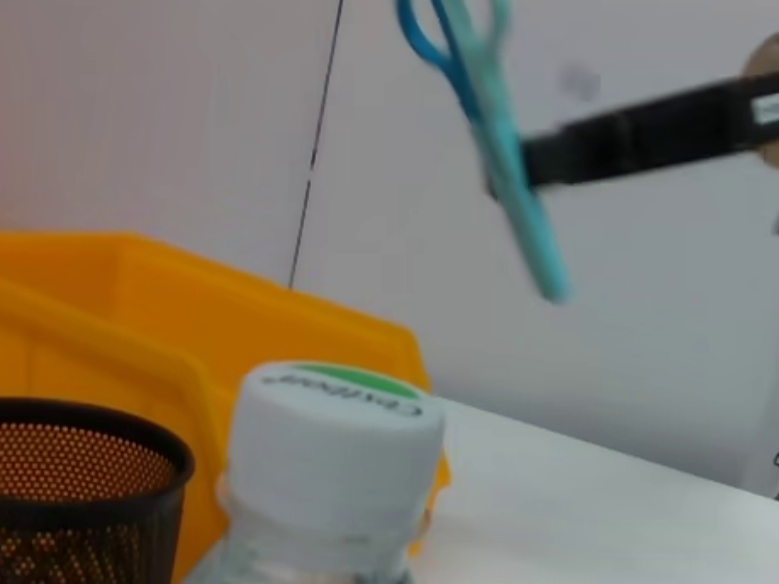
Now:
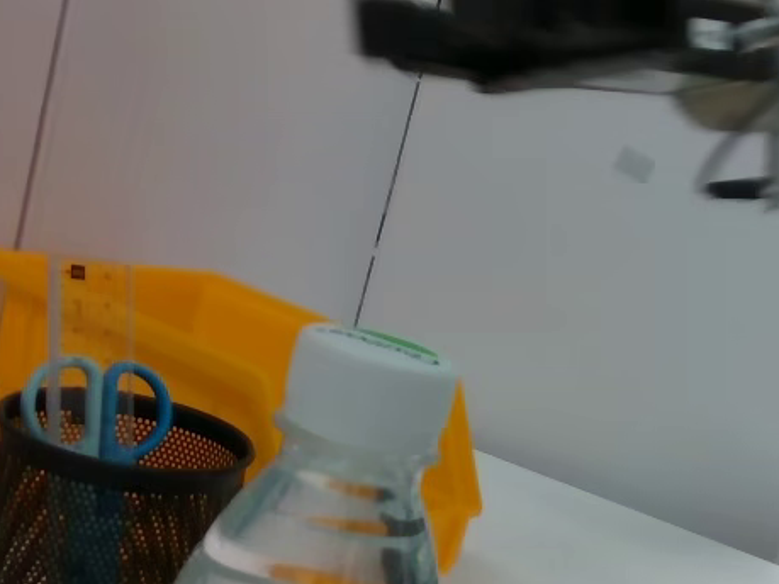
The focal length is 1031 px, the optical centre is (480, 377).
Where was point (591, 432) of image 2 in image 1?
[550, 367]
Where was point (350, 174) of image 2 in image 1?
[273, 107]
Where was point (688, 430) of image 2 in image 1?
[650, 359]
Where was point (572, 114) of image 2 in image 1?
[510, 28]
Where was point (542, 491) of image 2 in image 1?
[504, 435]
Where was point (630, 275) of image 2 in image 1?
[582, 200]
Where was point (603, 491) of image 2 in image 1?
[566, 427]
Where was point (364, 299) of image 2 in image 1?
[299, 242]
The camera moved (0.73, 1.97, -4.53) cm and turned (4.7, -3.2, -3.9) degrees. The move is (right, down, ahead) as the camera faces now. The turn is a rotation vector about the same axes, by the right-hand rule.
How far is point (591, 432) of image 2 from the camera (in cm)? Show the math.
Same point in image 1: (550, 367)
Lens distortion: small
Without the rotation = (550, 367) rotated by (-4.7, 3.2, 3.9) degrees = (606, 459)
Disparity in y = 459 − 432 = 27 px
Pixels from centre = 459 − 377 = 82 px
Depth = (focal length × move down − pixels from centre × move ahead) / disparity = (1031 × 1.97 − 82 × (-4.53)) / 27 = (2031.07 − (-371.46)) / 27 = 2402.53 / 27 = 89.0 cm
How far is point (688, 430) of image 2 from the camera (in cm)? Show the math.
Same point in image 1: (650, 359)
Lens distortion: small
Without the rotation = (650, 359) rotated by (-4.7, 3.2, 3.9) degrees = (708, 458)
Disparity in y = 458 − 430 = 28 px
Pixels from centre = 458 − 377 = 81 px
Depth = (focal length × move down − pixels from centre × move ahead) / disparity = (1031 × 1.97 − 81 × (-4.53)) / 28 = (2031.07 − (-366.93)) / 28 = 2398 / 28 = 85.6 cm
